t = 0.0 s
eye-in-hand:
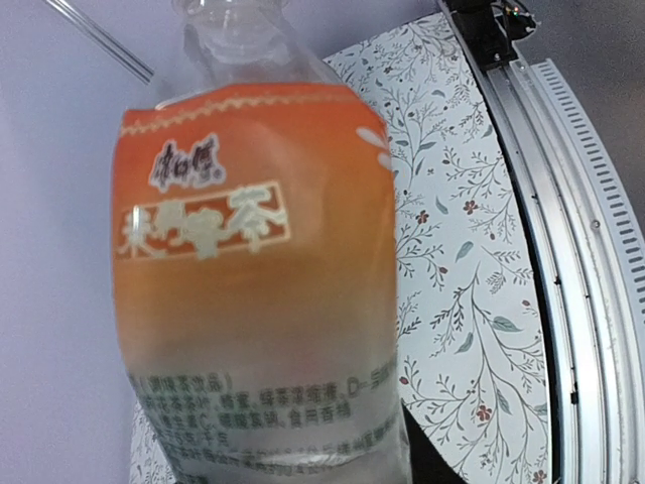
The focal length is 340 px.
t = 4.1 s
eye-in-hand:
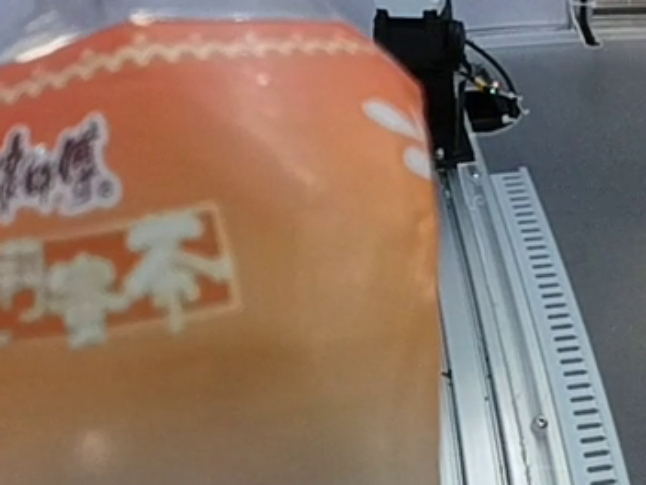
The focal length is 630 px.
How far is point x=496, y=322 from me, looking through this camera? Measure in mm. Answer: ~474 millimeters
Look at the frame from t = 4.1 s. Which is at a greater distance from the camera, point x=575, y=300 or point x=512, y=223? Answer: Point x=512, y=223
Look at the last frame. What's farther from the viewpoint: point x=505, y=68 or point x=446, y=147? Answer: Point x=505, y=68
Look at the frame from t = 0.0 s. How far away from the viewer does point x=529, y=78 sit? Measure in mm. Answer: ~407 millimeters
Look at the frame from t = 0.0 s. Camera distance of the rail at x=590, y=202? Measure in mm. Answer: ~304 millimeters
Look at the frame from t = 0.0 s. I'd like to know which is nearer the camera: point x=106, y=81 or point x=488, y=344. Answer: Point x=488, y=344
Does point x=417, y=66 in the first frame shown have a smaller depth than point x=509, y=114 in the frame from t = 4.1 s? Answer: Yes
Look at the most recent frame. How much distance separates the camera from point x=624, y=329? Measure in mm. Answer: ~446 millimeters
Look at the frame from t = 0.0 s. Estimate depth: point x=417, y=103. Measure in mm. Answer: ~508 millimeters
